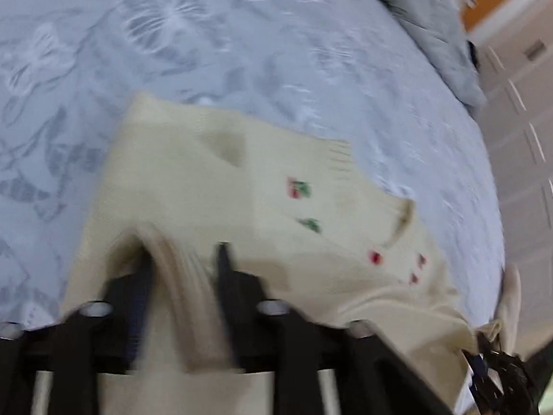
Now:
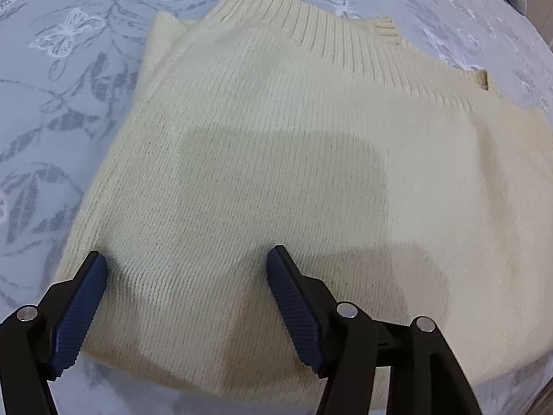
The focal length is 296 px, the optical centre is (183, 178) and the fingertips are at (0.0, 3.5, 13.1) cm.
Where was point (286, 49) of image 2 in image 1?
[246, 169]
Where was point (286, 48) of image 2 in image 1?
[247, 168]
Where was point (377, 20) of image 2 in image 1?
[334, 145]
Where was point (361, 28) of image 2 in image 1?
[317, 153]
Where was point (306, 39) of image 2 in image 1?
[266, 161]
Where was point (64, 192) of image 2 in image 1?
[10, 268]
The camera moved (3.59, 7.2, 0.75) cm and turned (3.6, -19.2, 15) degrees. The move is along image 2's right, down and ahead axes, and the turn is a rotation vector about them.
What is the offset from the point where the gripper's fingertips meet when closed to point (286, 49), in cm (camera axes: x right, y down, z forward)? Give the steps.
Same point in image 1: (246, 169)
Lens distortion: too large to triangulate
Depth ≈ 15.8 cm
Right of the camera ≈ 6.2 cm
Down from the camera ≈ -7.8 cm
Offset = (right, down, depth) − fingertips = (6.2, -7.8, 15.8) − (0.0, 3.5, 13.1) = (6.2, -11.3, 2.7) cm
Is that point where the fingertips would close? no
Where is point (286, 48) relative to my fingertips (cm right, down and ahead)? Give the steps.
Same point in image 1: (247, 168)
Lens distortion: too large to triangulate
Depth ≈ 15.8 cm
Right of the camera ≈ 6.2 cm
Down from the camera ≈ -7.8 cm
Offset = (right, down, depth) − fingertips = (6.2, -7.8, 15.8) − (0.0, 3.5, 13.1) = (6.2, -11.3, 2.7) cm
Is that point where the fingertips would close? no
